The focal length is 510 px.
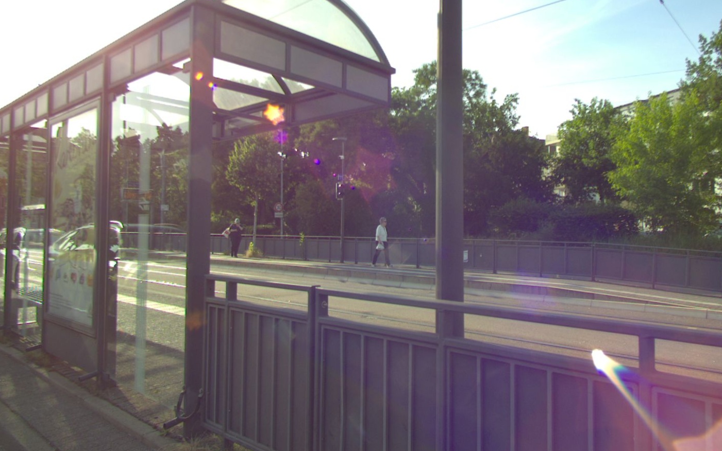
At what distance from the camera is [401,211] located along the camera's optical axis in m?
31.4

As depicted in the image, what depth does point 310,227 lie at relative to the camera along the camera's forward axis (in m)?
32.0

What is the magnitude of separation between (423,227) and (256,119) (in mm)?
28983

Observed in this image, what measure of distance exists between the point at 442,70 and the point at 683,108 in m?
23.7

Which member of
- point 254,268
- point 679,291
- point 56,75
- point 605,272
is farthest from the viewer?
point 254,268

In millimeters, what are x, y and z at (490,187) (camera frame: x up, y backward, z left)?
(2396, -32638, -8357)

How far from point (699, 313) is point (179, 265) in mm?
18701

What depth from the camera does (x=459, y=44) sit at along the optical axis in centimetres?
192

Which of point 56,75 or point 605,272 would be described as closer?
point 56,75

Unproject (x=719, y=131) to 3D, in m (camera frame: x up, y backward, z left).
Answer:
(3.92, -21.09, -15.28)

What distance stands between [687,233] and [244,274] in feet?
58.2

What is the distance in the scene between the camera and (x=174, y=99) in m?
4.36

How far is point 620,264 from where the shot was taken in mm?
12427

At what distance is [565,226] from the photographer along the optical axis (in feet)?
76.6

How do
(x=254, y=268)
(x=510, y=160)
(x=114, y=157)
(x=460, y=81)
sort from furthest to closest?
(x=510, y=160)
(x=254, y=268)
(x=114, y=157)
(x=460, y=81)

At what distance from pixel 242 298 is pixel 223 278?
16.7ft

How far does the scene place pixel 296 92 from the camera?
5248 millimetres

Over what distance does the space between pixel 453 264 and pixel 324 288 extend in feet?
14.5

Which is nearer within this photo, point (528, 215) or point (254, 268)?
point (254, 268)

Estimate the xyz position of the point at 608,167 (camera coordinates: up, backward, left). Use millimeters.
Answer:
(3177, -28131, -13893)

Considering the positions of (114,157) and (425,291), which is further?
(425,291)

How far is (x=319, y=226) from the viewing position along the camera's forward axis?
31874 mm

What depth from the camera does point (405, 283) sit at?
13.6 metres
